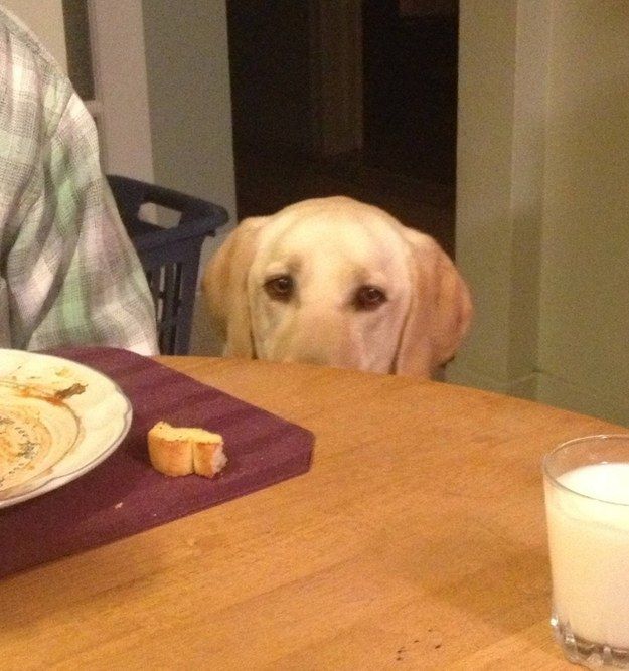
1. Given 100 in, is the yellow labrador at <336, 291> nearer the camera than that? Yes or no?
Yes
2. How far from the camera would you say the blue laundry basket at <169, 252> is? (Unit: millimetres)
1851 mm
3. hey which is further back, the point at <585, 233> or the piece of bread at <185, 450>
The point at <585, 233>
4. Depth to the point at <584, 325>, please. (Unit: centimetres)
222.2 cm
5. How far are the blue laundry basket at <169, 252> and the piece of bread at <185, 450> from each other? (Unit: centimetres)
82.6 cm
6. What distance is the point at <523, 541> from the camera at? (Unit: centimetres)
100.1 cm
